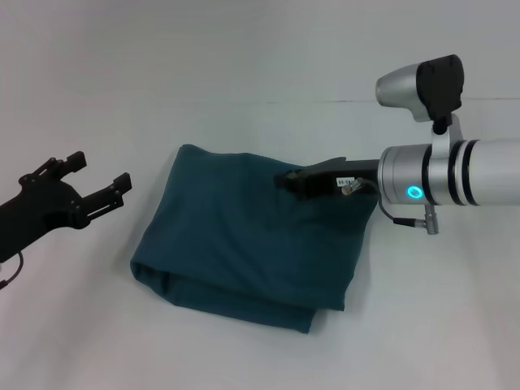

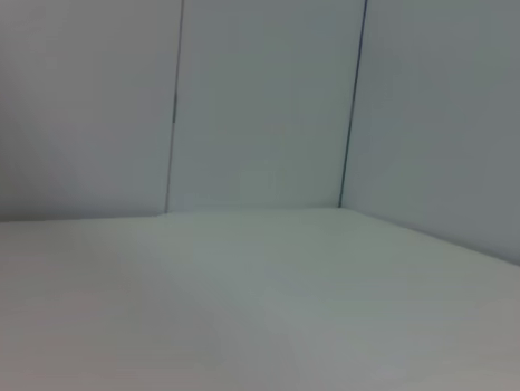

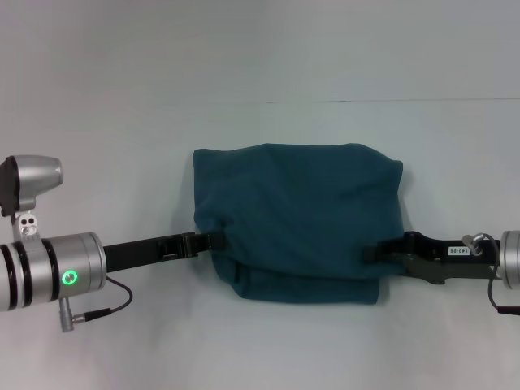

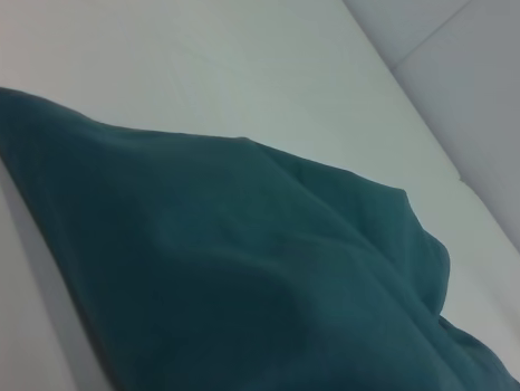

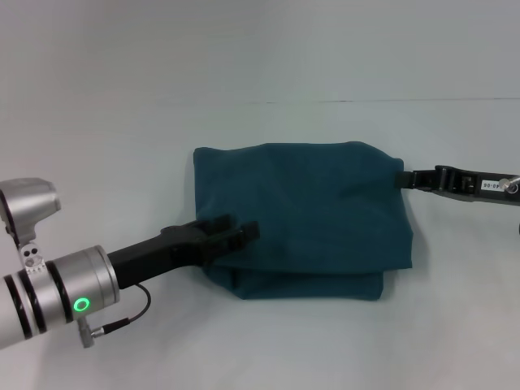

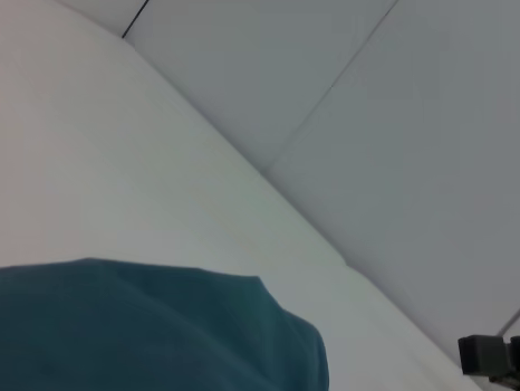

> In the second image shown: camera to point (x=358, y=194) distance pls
128.2 cm
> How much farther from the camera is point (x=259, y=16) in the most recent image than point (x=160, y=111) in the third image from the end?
68.6 cm
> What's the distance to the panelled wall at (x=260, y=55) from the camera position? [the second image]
111.9 cm
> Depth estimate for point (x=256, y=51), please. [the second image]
111.3 cm
